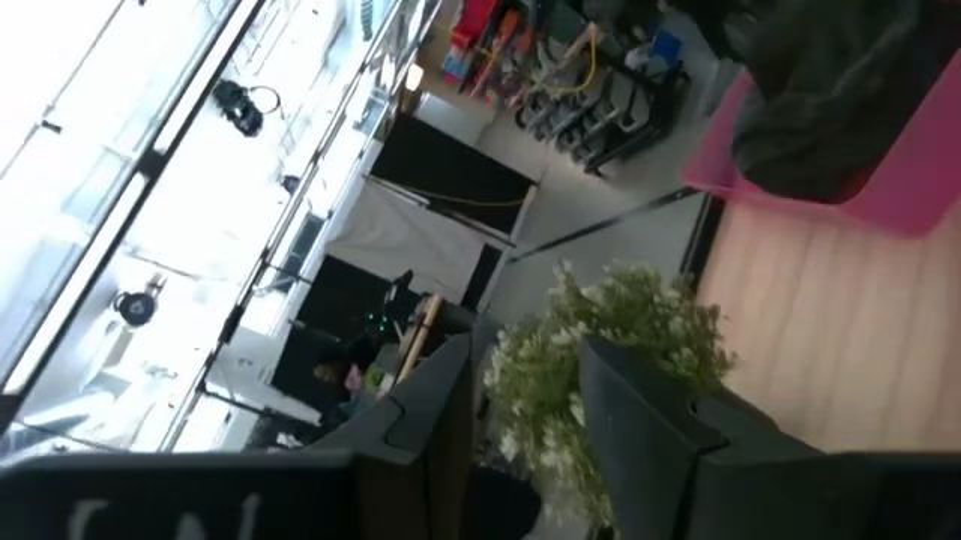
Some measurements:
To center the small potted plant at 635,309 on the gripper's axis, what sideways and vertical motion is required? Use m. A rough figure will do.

right 0.09, then down 0.08

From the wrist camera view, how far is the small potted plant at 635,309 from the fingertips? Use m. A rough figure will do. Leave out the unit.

0.23

